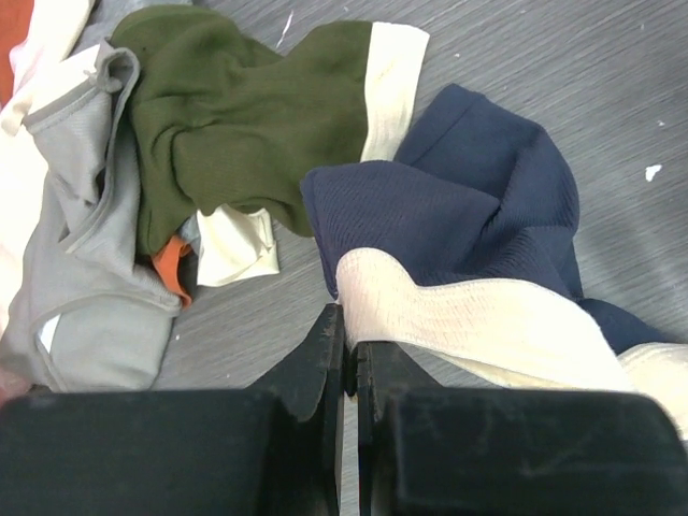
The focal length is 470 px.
> I need to know: is the spot at pixel [443, 66] over 20 centimetres from the camera?
Yep.
> I'd like the distance from the camera to the spot at pixel [372, 395]. Give it in centimetres. Digits only.
8
> depth from camera for the spot at pixel [40, 46]
Give it in centimetres. Digits only.
31
> Now determine: the spot at pixel [249, 264] or the spot at pixel [350, 353], which is farther from the camera?
spot at pixel [249, 264]
> I'd like the distance from the camera to the spot at pixel [123, 129]. Give it in centimetres. Digits only.
27
> From this vantage point, how far off is the spot at pixel [644, 151] (centimetres)? Digits only.
26
> What distance is there between the spot at pixel [372, 395] and the spot at pixel [350, 353] (centimetres)? Digits only.
3
